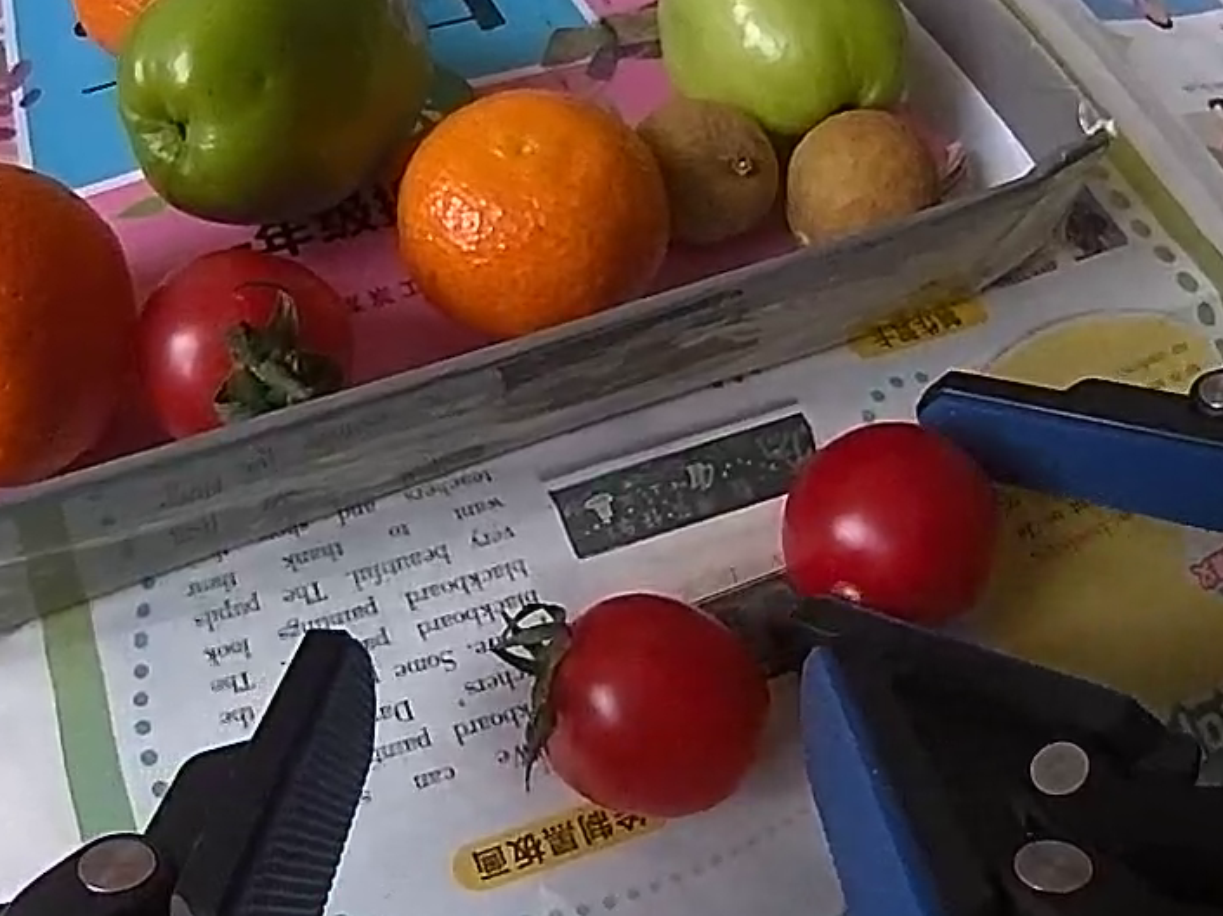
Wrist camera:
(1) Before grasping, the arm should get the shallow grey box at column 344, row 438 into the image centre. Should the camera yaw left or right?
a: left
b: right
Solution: a
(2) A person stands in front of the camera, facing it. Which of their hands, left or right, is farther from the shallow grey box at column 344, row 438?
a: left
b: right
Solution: a
